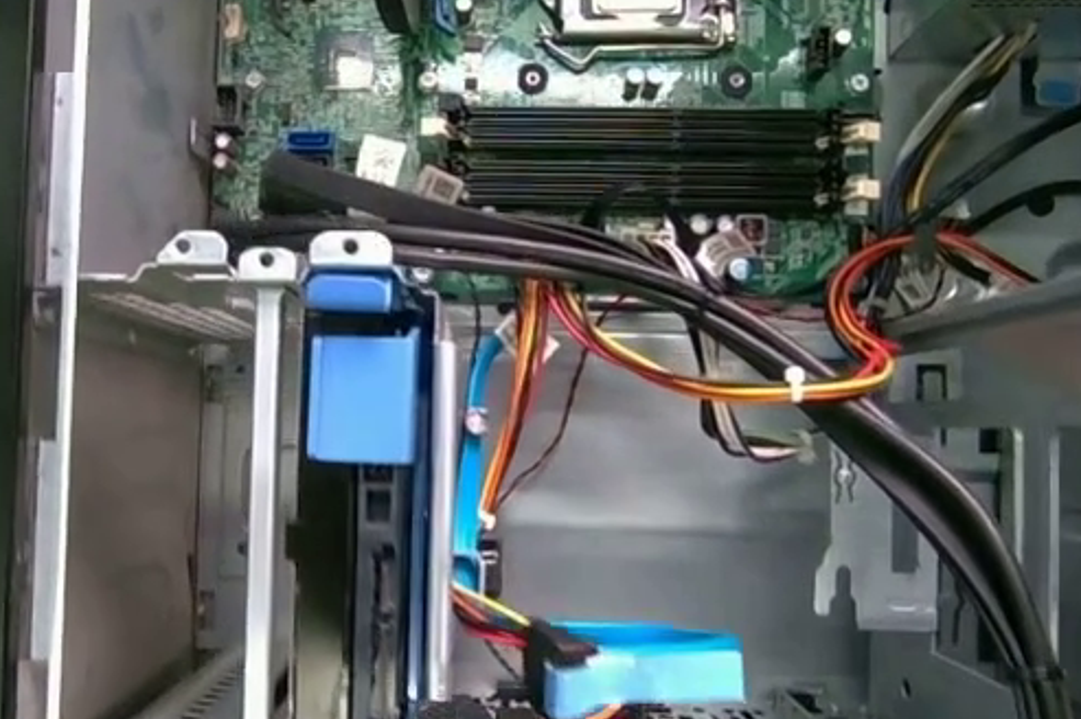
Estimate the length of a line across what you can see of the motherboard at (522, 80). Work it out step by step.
Actual size ≈ 24.2 cm
Edges: (220, 80), (875, 80)
Size in the image = 875 - 220 = 655 px
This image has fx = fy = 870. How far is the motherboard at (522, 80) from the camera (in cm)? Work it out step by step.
Distance from the camera = focal length * actual size / size in the image = 870 * 24.2 / 655 = 32.1 cm
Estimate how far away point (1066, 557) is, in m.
0.273
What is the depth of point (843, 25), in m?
0.316
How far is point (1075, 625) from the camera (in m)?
0.264
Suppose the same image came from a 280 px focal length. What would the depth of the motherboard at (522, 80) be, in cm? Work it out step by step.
Distance from the camera = focal length * actual size / size in the image = 280 * 24.2 / 655 = 10.3 cm
